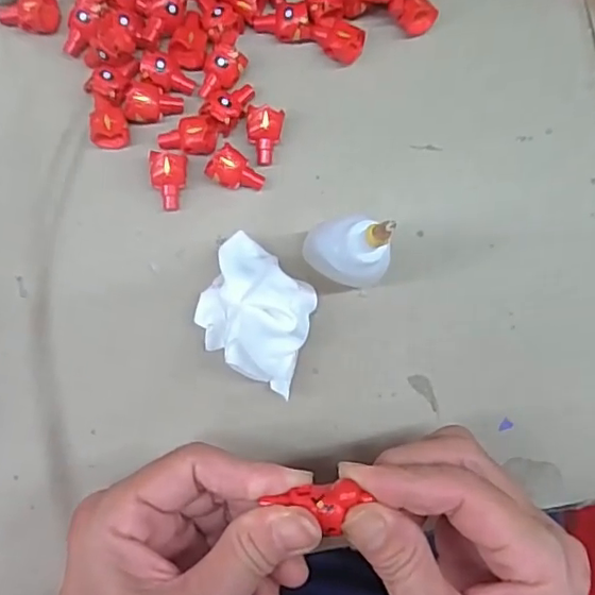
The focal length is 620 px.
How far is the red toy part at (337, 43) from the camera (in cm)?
29.1
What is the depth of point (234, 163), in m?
0.273
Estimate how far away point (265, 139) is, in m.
0.277
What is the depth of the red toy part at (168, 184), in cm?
27.9
